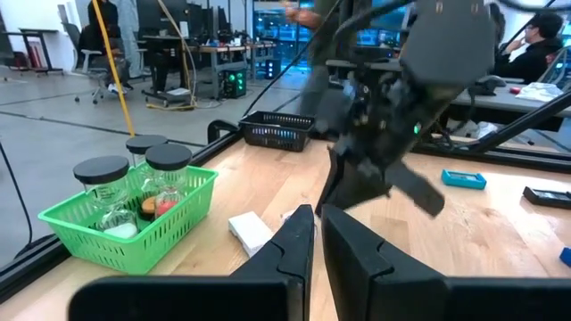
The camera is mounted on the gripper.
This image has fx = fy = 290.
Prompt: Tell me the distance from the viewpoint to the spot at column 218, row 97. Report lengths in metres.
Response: Looks like 4.234 metres.

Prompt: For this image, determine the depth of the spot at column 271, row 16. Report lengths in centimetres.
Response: 416.2 centimetres, roughly.

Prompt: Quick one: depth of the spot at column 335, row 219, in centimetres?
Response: 9.0 centimetres, roughly.

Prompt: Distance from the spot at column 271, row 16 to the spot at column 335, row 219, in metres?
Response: Approximately 4.609 metres.

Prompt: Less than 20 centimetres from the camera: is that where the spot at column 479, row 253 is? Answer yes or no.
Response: No

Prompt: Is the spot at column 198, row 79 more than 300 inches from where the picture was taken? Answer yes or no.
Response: No

